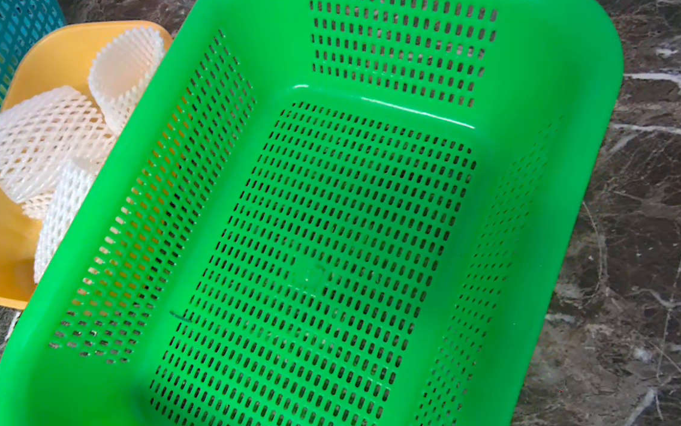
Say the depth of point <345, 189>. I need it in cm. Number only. 33.8
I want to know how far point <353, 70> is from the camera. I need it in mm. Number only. 359
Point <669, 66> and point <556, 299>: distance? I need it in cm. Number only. 19.2
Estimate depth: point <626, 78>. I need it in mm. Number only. 367
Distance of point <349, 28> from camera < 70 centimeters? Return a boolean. True
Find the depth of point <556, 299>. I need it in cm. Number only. 29.9
